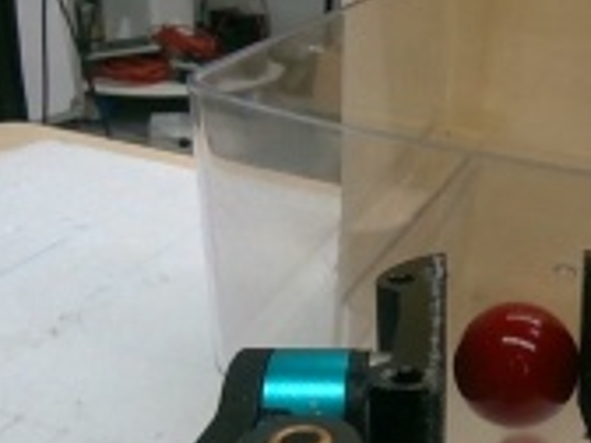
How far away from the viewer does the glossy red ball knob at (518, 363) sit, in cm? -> 9.7 centimeters
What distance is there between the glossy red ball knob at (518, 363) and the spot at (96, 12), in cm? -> 336.6 centimeters
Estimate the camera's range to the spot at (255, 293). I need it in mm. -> 156 millimeters
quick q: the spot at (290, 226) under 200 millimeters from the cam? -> Yes
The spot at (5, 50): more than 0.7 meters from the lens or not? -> Yes
